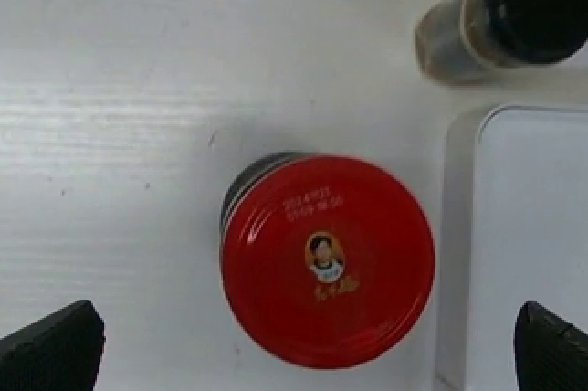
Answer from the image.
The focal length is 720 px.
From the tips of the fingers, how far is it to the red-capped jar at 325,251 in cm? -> About 6.6 centimetres
